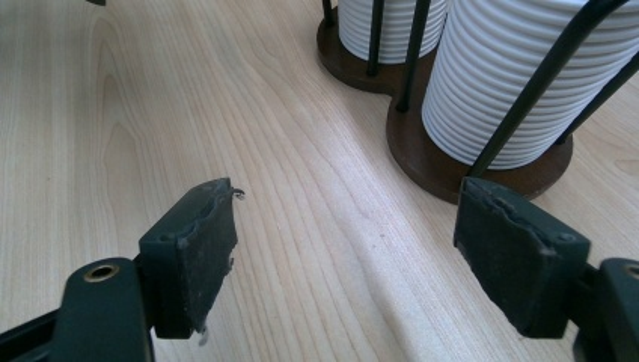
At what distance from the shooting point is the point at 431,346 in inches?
5.99

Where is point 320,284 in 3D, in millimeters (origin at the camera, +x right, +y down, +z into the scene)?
(1, 54, 170)

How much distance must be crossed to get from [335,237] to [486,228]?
10.6 centimetres

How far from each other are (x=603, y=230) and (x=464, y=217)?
13.5 centimetres

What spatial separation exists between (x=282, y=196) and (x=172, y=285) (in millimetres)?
131

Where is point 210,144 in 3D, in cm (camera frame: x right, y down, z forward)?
(-7.4, -2.5, 22.3)

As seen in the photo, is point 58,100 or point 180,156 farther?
point 58,100

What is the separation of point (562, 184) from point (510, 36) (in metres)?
0.112

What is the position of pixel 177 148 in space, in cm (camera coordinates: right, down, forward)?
(-9.7, -2.2, 22.4)

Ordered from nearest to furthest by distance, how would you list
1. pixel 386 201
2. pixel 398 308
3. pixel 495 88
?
pixel 495 88 < pixel 398 308 < pixel 386 201

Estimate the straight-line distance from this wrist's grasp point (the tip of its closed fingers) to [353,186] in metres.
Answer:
0.087

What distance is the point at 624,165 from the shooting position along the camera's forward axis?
0.626 feet

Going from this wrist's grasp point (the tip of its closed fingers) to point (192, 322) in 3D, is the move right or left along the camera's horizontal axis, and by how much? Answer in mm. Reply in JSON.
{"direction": "left", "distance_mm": 36}

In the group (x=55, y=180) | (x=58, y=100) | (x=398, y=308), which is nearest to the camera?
(x=398, y=308)

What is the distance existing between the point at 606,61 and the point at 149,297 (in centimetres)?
16.7

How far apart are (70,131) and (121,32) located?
4.54 inches

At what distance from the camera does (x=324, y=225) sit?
187 millimetres

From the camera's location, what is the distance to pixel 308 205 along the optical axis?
0.194 meters

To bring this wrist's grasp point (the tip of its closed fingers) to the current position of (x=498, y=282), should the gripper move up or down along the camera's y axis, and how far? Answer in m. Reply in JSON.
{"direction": "down", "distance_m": 0.019}

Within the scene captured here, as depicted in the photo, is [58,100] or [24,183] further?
[58,100]

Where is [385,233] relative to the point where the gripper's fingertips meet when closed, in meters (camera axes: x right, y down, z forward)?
(0.028, 0.022, 0.069)

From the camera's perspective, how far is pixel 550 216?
0.243 ft

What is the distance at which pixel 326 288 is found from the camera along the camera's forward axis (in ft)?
0.555

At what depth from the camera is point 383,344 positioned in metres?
0.154

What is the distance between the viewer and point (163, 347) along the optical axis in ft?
0.529

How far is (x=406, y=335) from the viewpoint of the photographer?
0.510 feet

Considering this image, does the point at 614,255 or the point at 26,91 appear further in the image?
the point at 26,91
